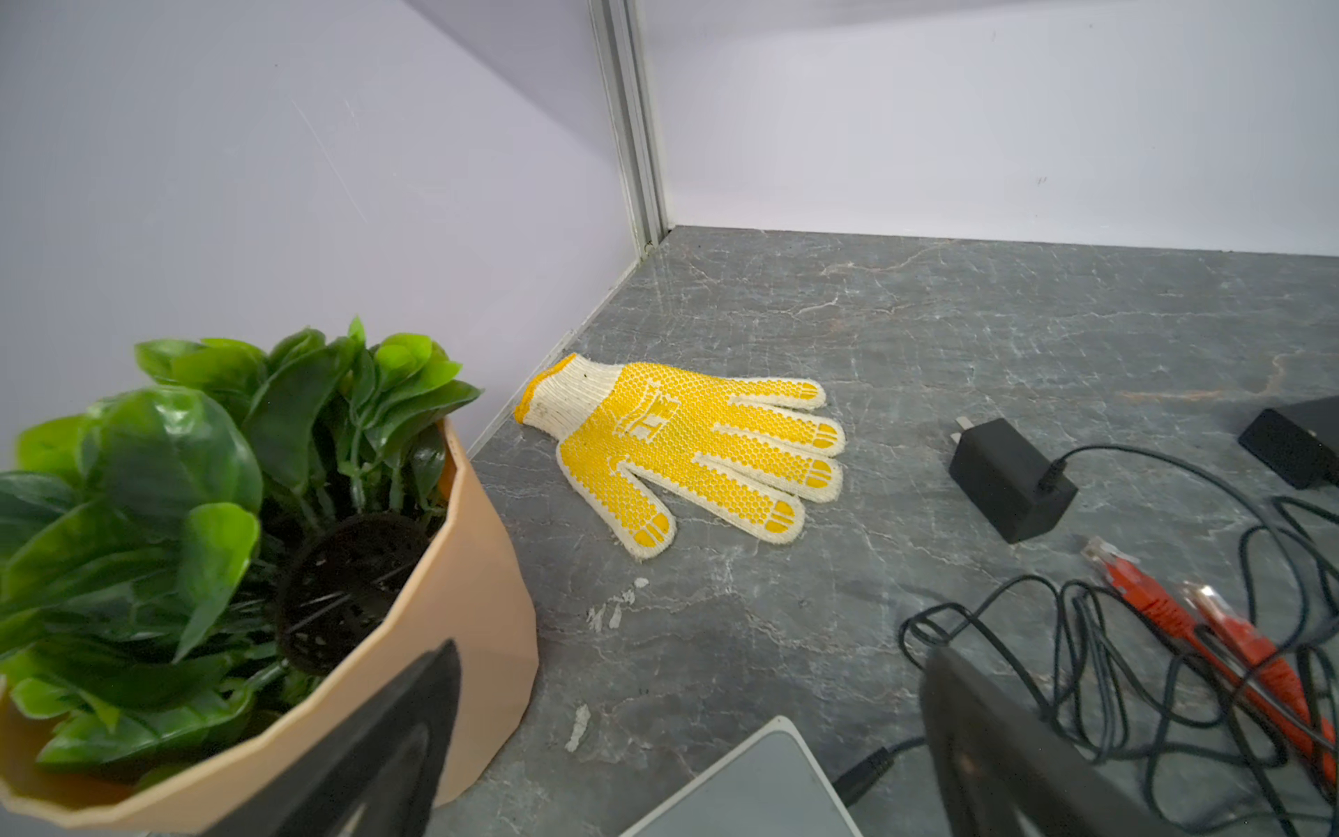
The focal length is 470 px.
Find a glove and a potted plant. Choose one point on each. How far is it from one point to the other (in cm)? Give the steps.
Glove: at (699, 434), depth ≈ 32.1 cm
Potted plant: at (225, 515), depth ≈ 11.4 cm
Gap across the image ≈ 12.6 cm
Depth gap = 32.1 - 11.4 = 20.7 cm
Total distance = √(gap across the image² + depth gap²) = √(12.6² + 20.7²) = 24.2 cm
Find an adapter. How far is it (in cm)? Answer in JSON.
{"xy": [997, 466], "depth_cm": 23.8}
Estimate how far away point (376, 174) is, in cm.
30.0
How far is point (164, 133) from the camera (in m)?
0.212
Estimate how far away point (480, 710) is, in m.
0.186
